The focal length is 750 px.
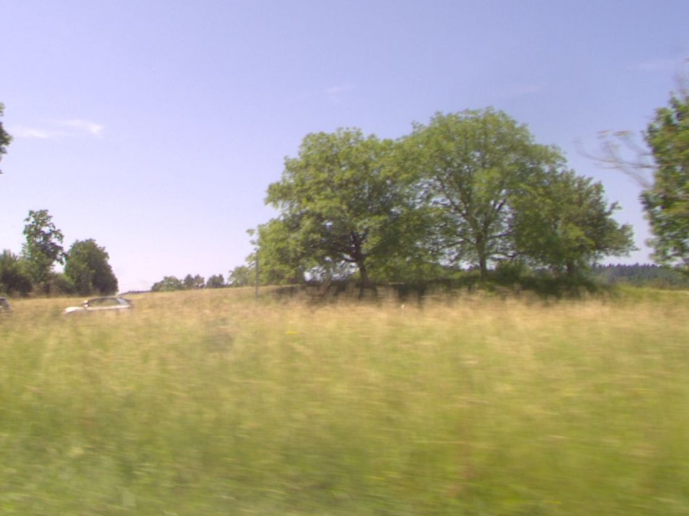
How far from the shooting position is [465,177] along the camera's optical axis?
2309 inches

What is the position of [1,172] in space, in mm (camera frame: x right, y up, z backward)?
(-13066, 3179, -27097)

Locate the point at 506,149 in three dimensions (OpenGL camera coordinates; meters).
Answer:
(11.99, 7.89, -60.98)

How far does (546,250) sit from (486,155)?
29.8 feet

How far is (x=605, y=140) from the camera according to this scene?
11144 mm

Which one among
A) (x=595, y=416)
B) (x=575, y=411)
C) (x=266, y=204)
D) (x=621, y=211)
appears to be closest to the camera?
(x=575, y=411)

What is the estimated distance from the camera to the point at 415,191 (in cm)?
5663

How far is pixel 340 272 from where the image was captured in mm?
54305

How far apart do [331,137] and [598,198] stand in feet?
80.3

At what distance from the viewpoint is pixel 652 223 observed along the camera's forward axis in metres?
30.7

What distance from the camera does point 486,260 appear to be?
55815 mm

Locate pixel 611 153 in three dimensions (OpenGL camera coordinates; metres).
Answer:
(3.46, 1.33, -10.96)

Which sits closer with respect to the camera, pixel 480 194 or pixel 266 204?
pixel 480 194

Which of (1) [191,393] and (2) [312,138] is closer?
(1) [191,393]

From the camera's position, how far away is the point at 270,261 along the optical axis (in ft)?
172

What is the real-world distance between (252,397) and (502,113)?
57.0m

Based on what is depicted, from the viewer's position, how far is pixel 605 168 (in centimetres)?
1118

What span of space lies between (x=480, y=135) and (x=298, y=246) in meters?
15.1

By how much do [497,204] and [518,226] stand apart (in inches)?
299

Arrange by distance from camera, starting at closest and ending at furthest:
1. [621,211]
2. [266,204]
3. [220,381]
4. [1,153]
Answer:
[220,381] → [1,153] → [266,204] → [621,211]

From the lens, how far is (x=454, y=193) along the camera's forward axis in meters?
59.7

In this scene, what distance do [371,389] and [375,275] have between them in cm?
4871

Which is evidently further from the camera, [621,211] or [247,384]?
[621,211]
